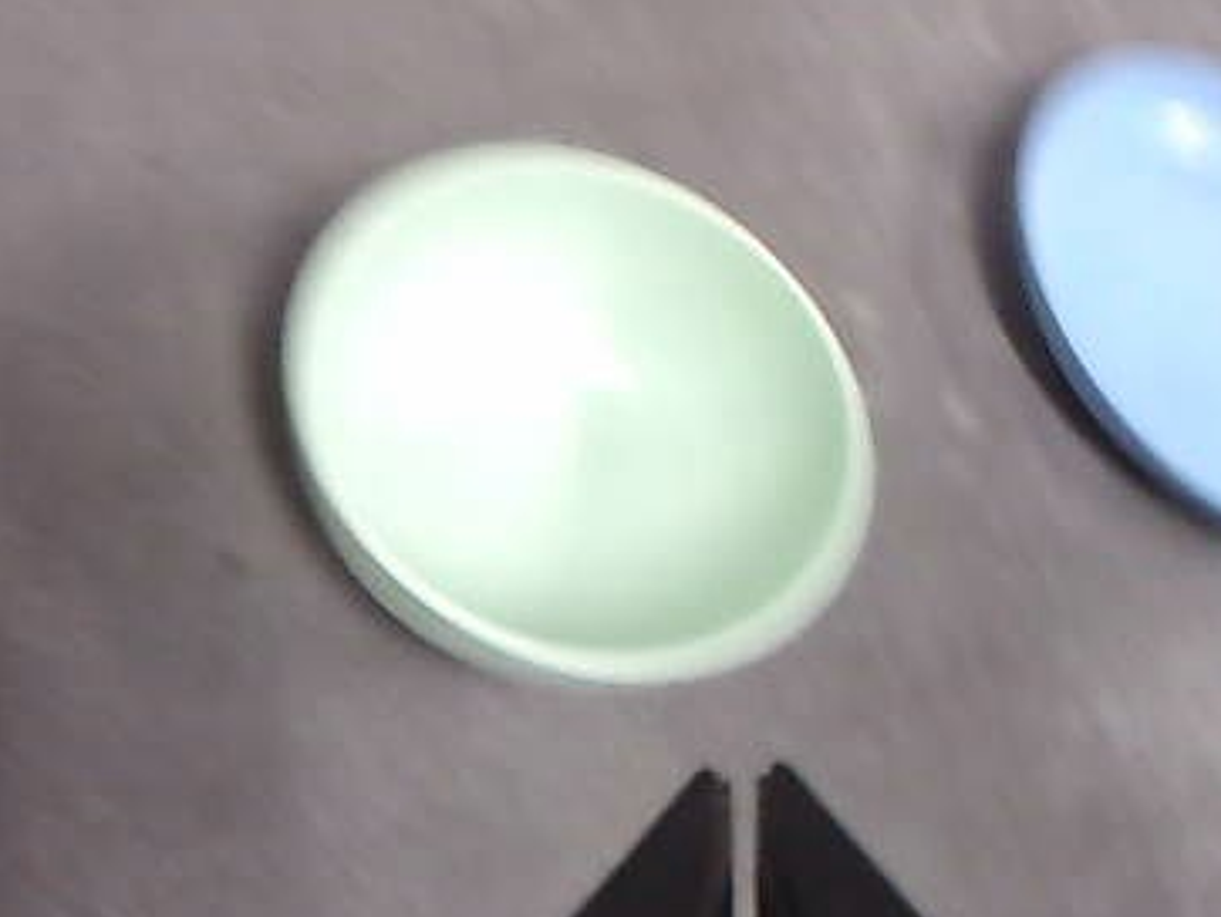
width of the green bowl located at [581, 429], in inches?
About 5.5 inches.
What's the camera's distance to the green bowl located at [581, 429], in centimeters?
About 40.1 centimeters.
